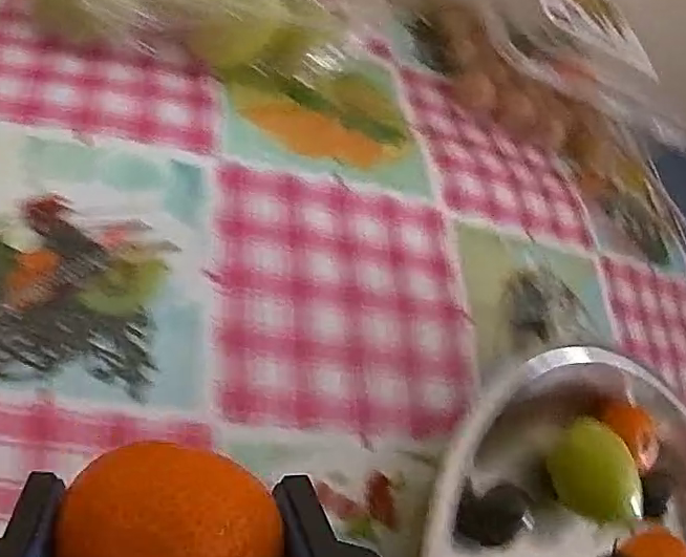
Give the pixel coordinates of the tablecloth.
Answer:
(45, 169)

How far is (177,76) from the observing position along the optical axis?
31.0 centimetres

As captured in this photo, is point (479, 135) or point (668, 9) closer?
point (479, 135)

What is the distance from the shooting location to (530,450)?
0.941 ft

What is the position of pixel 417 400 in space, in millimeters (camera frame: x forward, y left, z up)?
(273, -33, -51)

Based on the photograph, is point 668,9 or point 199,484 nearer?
point 199,484

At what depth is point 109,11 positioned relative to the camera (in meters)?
0.265

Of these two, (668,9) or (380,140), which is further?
(668,9)

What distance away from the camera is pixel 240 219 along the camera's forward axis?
0.278 m

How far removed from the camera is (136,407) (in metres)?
0.215

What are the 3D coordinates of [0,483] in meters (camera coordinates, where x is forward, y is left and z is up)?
(0.179, 0.108, -0.067)

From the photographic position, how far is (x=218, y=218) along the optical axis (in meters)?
0.273

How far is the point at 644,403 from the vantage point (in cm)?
31.3

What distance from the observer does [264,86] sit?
0.335 meters

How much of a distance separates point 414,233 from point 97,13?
0.609 feet

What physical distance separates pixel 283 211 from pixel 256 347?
71mm

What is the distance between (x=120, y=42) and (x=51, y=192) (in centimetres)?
9.4

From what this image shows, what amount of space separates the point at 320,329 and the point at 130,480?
0.182 m
